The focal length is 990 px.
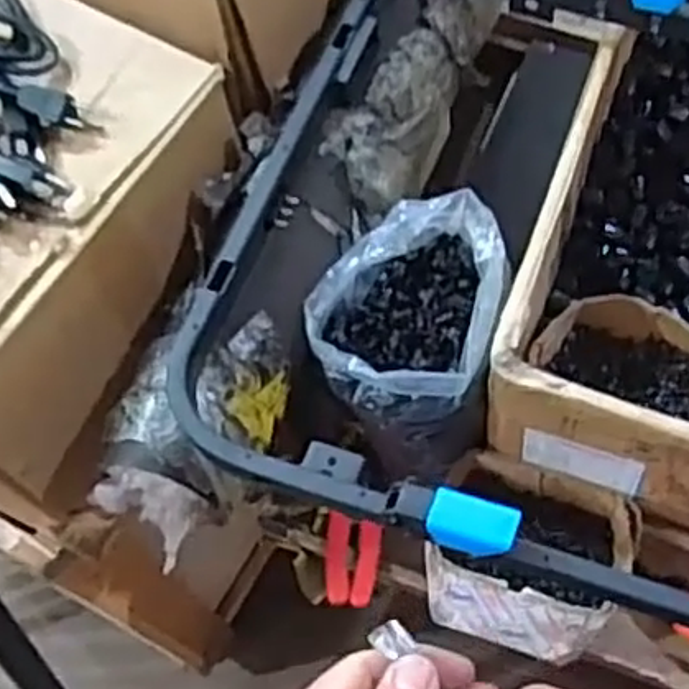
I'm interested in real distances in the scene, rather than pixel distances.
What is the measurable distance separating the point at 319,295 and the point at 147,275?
0.141 m

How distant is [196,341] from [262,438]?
101 millimetres

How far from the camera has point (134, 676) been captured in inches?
60.73

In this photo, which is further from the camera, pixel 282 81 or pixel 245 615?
pixel 245 615

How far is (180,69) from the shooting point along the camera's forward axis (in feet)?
2.599

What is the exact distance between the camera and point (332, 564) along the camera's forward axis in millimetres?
850

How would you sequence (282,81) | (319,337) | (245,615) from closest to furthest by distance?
(319,337), (282,81), (245,615)

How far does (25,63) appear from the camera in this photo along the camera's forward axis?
816mm

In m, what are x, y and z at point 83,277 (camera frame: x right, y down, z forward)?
(-0.184, -0.047, 0.751)

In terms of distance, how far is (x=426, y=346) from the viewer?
778 millimetres

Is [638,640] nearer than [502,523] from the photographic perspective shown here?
No

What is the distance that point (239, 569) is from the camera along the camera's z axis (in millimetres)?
1386

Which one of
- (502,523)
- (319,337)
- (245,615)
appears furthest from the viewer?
(245,615)

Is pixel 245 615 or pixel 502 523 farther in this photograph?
pixel 245 615

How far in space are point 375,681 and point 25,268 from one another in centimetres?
42.6

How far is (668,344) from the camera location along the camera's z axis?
2.810ft

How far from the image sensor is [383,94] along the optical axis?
2.724 ft

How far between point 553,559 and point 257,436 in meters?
0.259

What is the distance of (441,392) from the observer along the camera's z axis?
2.450 feet

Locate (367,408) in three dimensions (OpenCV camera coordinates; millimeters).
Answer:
(20, 51, 780)

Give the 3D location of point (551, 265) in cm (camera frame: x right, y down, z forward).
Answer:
(19.0, -7.2, 89.1)

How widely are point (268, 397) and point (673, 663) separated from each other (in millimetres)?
419

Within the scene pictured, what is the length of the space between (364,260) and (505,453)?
20.5cm
